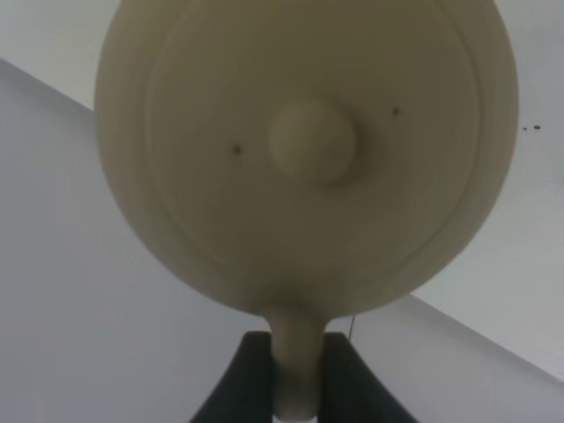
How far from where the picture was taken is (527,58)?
8.95 inches

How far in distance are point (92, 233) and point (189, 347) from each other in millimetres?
119

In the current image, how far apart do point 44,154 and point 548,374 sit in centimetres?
40.4

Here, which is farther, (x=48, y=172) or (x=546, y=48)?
(x=48, y=172)

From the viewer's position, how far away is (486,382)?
440mm

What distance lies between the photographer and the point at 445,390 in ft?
1.465

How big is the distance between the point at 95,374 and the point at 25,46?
25.9 centimetres

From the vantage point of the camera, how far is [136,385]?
42.6 centimetres

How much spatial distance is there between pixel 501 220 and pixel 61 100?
27.3cm

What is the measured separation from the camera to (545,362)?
1.394ft

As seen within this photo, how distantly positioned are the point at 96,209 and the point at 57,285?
72 mm

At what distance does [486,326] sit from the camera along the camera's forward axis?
1.379 ft

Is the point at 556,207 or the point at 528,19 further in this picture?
the point at 556,207

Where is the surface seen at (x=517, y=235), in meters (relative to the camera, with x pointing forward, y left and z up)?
(0.347, -0.152, -0.017)

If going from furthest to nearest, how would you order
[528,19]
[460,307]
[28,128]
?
[460,307] → [28,128] → [528,19]

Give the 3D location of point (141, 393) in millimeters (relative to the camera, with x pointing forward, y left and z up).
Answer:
(429, 111, -146)

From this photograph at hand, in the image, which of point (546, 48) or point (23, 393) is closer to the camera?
point (546, 48)

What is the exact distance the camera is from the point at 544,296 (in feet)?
1.269

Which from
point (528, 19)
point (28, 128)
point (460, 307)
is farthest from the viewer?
point (460, 307)

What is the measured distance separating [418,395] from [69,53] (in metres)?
0.372

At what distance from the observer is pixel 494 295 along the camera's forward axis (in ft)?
1.301

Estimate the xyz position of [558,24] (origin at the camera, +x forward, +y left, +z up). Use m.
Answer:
(0.204, -0.105, 0.070)

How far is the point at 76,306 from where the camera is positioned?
0.392 meters
